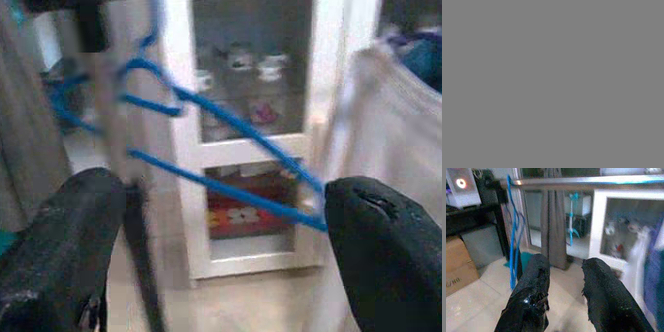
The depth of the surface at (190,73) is 779 millimetres.
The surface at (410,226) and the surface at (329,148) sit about 428 millimetres from each other.
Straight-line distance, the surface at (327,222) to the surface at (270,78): 790 millimetres.
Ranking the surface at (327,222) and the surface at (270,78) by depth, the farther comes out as the surface at (270,78).
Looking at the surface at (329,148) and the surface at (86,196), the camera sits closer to the surface at (86,196).
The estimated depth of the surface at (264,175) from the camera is 967 millimetres.
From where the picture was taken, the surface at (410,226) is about 74 millimetres away.
